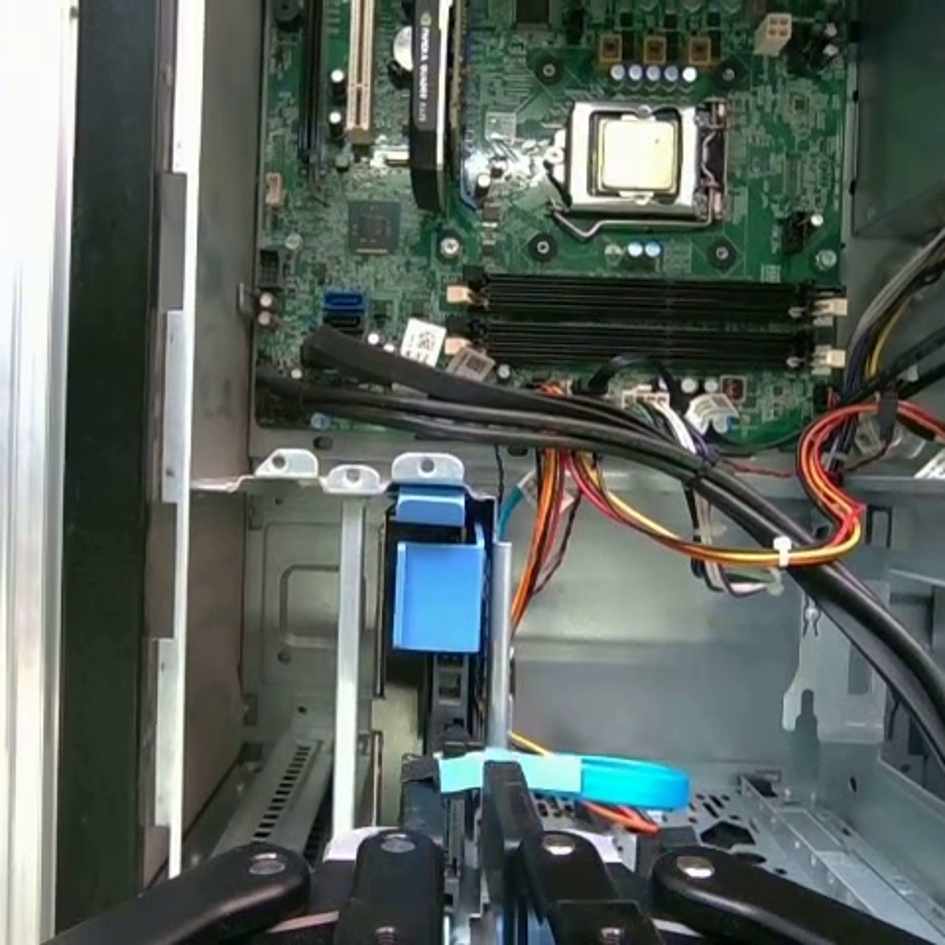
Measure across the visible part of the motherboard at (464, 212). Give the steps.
Physical size ≈ 24.6 cm
Opposite edges: (261, 207), (841, 223)
Apparent size = √((841 - 261)² + (223 - 207)²) = 580 px
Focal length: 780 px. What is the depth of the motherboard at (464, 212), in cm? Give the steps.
Distance from the camera = focal length · physical size / apparent size = 780 · 24.6 / 580 = 33.1 cm
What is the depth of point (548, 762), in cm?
18.2
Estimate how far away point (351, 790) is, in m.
0.194
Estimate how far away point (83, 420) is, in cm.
17.4
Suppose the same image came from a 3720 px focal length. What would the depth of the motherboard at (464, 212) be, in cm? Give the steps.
Distance from the camera = focal length · physical size / apparent size = 3720 · 24.6 / 580 = 157.8 cm
